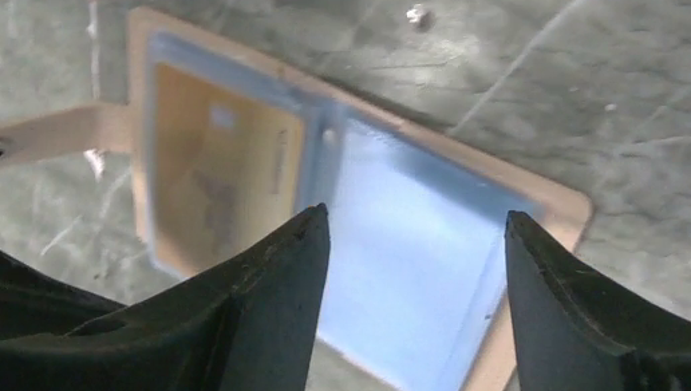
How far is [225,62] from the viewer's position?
19.4 cm

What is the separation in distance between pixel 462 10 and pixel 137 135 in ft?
0.46

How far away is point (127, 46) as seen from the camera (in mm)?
214

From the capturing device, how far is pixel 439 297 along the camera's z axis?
0.640 feet

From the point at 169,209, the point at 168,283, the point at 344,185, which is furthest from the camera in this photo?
the point at 168,283

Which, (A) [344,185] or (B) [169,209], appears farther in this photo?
(B) [169,209]

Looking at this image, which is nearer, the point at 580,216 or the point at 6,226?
the point at 580,216

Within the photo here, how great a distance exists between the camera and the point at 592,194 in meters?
0.15

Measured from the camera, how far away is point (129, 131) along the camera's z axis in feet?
0.77

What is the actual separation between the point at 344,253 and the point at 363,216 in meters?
0.02

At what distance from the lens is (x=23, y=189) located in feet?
0.96

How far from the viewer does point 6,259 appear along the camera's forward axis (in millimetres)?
179

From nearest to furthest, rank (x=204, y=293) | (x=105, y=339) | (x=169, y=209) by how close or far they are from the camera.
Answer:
(x=105, y=339) → (x=204, y=293) → (x=169, y=209)

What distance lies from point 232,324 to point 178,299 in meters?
0.01

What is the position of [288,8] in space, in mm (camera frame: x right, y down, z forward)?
(-16, -55, 173)

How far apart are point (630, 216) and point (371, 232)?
8.2 centimetres

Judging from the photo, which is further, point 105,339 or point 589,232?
point 589,232

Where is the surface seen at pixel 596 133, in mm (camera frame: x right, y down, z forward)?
(66, -16, 144)

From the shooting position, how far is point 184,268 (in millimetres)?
250

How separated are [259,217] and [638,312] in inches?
6.02

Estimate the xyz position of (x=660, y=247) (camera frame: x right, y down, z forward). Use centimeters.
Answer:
(8.6, 1.5, 14.9)

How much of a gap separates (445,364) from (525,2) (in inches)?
5.16

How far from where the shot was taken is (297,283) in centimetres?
11.8
